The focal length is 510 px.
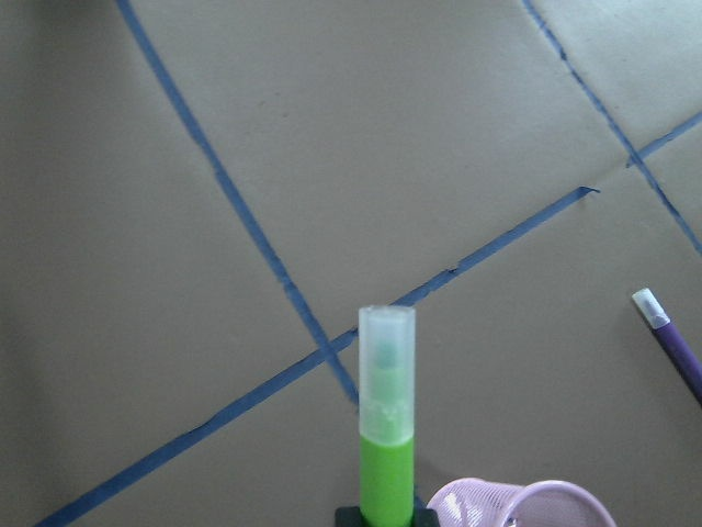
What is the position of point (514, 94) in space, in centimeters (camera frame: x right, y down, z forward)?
(16.6, -17.4, 51.8)

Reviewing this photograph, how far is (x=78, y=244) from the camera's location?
0.351 m

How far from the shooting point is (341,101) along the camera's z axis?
45.3 cm

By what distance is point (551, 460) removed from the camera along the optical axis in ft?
1.318

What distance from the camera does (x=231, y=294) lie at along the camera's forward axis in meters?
0.371

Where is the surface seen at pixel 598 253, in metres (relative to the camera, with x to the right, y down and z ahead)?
(0.234, -0.013, 0.484)

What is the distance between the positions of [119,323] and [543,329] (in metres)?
0.336

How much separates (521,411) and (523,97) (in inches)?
12.29

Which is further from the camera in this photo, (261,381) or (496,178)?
(496,178)

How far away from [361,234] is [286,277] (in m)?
0.073

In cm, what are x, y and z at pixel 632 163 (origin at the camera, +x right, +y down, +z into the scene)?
(29.6, -10.9, 53.7)

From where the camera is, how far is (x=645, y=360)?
0.460 m

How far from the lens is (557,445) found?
1.338 ft

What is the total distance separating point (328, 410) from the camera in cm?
36.4

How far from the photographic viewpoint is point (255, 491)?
1.096 feet

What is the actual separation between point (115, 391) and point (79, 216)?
125mm

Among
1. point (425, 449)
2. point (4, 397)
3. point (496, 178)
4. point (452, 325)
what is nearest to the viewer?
point (4, 397)

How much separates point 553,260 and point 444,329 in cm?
13.4

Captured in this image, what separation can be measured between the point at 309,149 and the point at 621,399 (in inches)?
13.45

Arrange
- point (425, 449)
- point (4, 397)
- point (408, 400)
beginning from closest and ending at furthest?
point (408, 400) → point (4, 397) → point (425, 449)

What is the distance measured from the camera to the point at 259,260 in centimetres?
38.5

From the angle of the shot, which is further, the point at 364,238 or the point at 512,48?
the point at 512,48

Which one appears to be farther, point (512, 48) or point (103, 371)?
point (512, 48)
